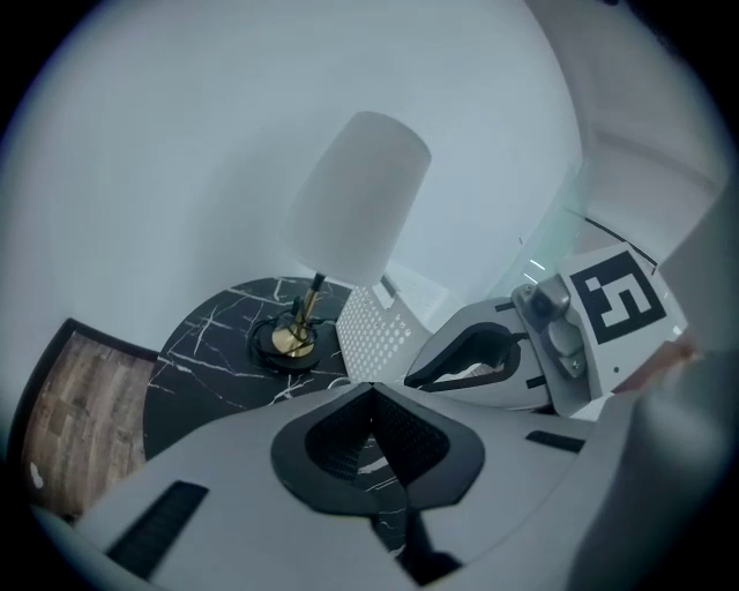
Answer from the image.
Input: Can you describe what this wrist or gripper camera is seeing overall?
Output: A fisheye view looks past grey and black gripper jaws toward a round, dark table with white marble-like veins. On the table are a lamp with a pale shade and a white container with rows of holes. Behind it is a plain pale wall, and a second gripper-like part with a black-and-white square marker is on the right.
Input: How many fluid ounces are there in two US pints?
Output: Two US pints equal 32 US fluid ounces.
Input: Compute the norm of the vector from the basket seen at (372,330) to the spot at pixel (355,342).
Output: 0.063 metres
Input: How far does the basket seen at (372,330) lie from the point of view of this shot?
Output: 0.296 metres
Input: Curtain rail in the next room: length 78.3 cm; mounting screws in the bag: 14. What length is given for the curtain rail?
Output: The curtain rail's length is given as 78.3 cm.
Input: Tell me if the spot at pixel (296,378) is beyond 0.4 metres from the camera. (Y/N)
Output: N
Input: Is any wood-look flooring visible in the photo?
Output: Yes, at the left.
